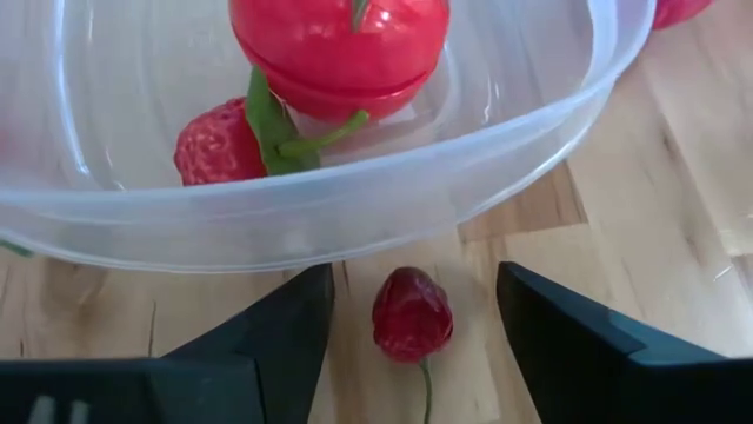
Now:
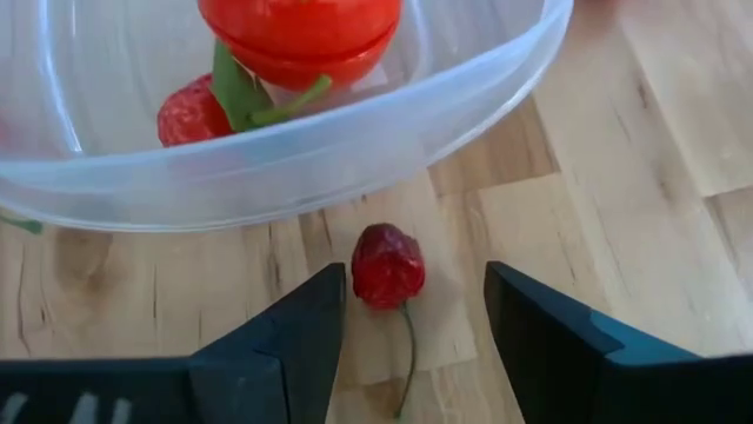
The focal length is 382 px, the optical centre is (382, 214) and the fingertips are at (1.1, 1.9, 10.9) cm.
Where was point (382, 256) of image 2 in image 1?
[407, 304]
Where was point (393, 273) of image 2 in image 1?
[417, 324]
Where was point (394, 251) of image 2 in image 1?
[420, 300]
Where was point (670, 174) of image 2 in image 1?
[698, 233]
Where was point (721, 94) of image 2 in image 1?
[743, 151]
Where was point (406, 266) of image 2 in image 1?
[432, 318]
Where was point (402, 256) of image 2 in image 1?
[429, 306]
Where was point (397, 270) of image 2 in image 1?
[421, 321]
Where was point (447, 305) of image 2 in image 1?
[471, 357]
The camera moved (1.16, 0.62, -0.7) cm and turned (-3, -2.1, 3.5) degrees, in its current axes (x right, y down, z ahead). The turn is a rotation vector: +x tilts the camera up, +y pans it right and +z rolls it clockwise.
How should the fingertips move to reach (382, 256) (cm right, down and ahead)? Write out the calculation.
Same point in image 1: (407, 304)
Lens distortion: small
Corrected for the turn = (407, 304) rotated by (3, 2.1, -3.5) degrees = (426, 281)
Shift in x = 426 − 382 = 44 px
Pixels from centre = 426 − 382 = 44 px
Depth = (focal length × move right − pixels from centre × move ahead) ÷ shift = (382 × 1.16 − 44 × (-0.7)) ÷ 44 = (443.12 − (-30.8)) ÷ 44 = 473.92 ÷ 44 = 10.8 cm
Right of the camera = (x − centre x) × depth ÷ focal length = (382 − 382) × 10.8 ÷ 382 = 0.0 cm
Down from the camera = (y − centre y) × depth ÷ focal length = (256 − 214) × 10.8 ÷ 382 = 1.2 cm
Offset = (right, down, depth) − fingertips = (0.0, 1.2, 10.8) − (1.1, 1.9, 10.9) = (-1.1, -0.7, -0.1) cm
Would the fingertips close on that exact spot? yes
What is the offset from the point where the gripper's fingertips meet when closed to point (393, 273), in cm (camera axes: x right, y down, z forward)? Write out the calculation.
Same point in image 1: (417, 324)
Lens distortion: small
Corrected for the turn = (417, 324) rotated by (3, 2.1, -3.5) degrees = (437, 300)
Shift in x = 437 − 393 = 44 px
Pixels from centre = 437 − 382 = 55 px
Depth = (focal length × move right − pixels from centre × move ahead) ÷ shift = (382 × 1.16 − 55 × (-0.7)) ÷ 44 = (443.12 − (-38.5)) ÷ 44 = 481.62 ÷ 44 = 10.9 cm
Right of the camera = (x − centre x) × depth ÷ focal length = (393 − 382) × 10.9 ÷ 382 = 0.3 cm
Down from the camera = (y − centre y) × depth ÷ focal length = (273 − 214) × 10.9 ÷ 382 = 1.7 cm
Offset = (right, down, depth) − fingertips = (0.3, 1.7, 10.9) − (1.1, 1.9, 10.9) = (-0.8, -0.2, 0.0) cm
Would the fingertips close on that exact spot? yes
